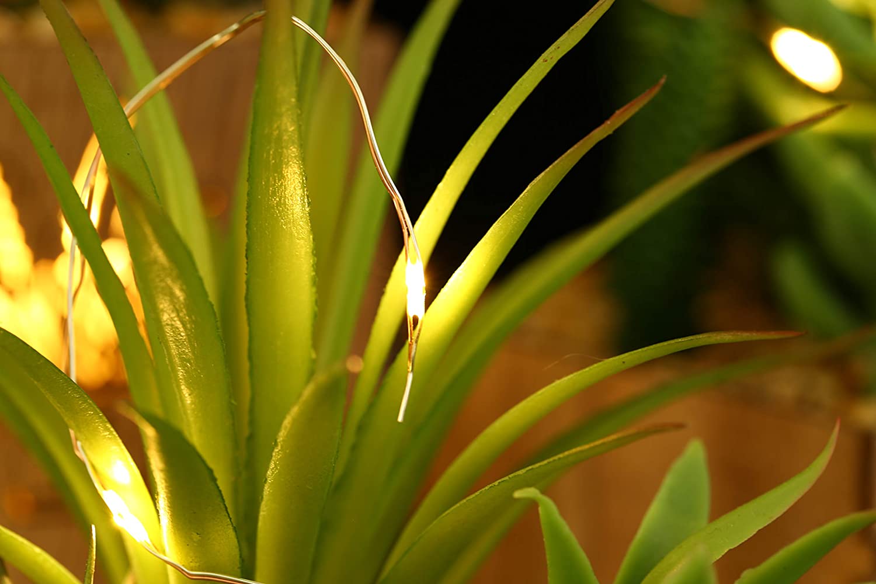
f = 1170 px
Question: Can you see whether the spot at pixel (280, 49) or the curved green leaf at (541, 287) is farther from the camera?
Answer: Probably the curved green leaf at (541, 287).

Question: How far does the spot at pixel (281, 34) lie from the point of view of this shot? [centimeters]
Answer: Maybe 10.8 centimeters.

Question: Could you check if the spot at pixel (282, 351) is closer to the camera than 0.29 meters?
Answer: Yes.

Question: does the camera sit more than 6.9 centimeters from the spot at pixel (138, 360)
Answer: Yes.

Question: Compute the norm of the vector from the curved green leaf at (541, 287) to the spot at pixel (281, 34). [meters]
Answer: 0.042 meters

